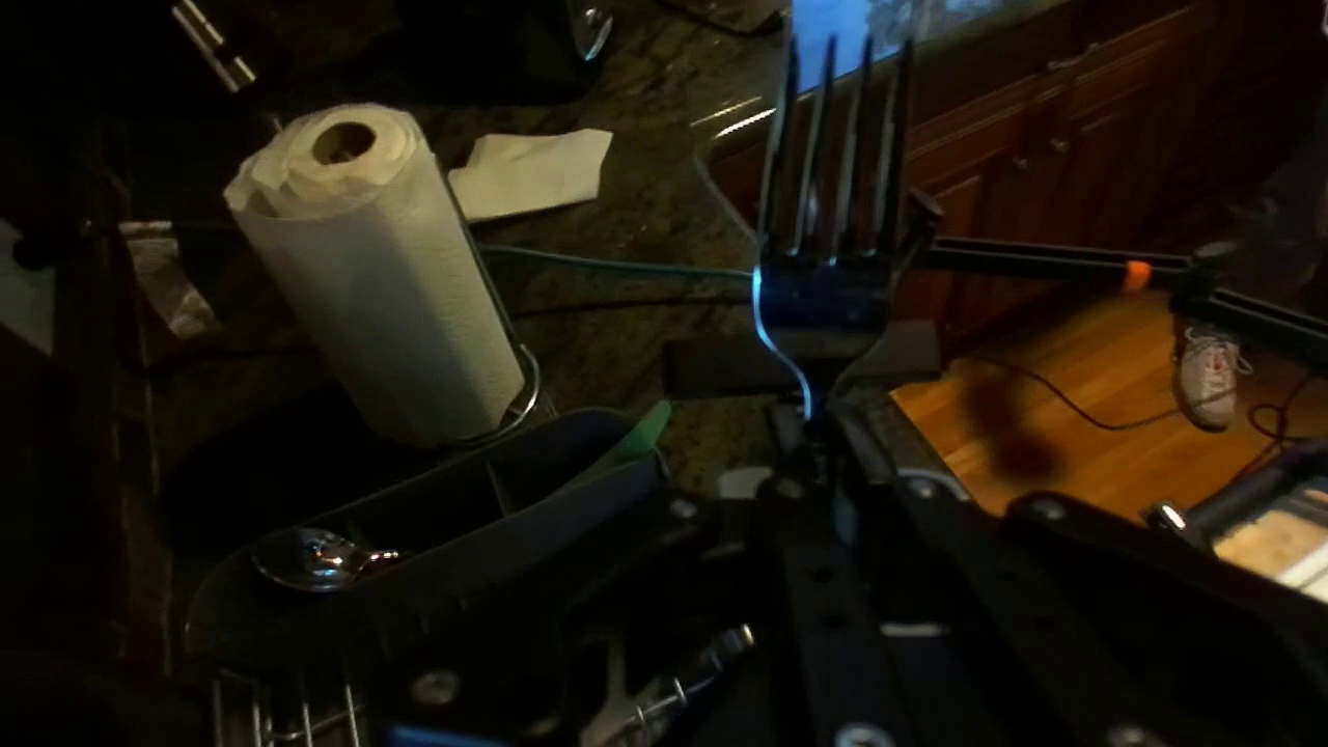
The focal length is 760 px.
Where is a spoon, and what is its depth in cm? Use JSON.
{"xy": [311, 560], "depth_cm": 45.7}
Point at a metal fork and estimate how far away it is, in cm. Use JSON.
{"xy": [828, 297], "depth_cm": 15.1}
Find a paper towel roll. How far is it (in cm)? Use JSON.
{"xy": [385, 279], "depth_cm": 51.4}
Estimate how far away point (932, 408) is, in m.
1.60
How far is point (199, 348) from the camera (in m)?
0.80
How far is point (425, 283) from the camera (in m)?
0.54
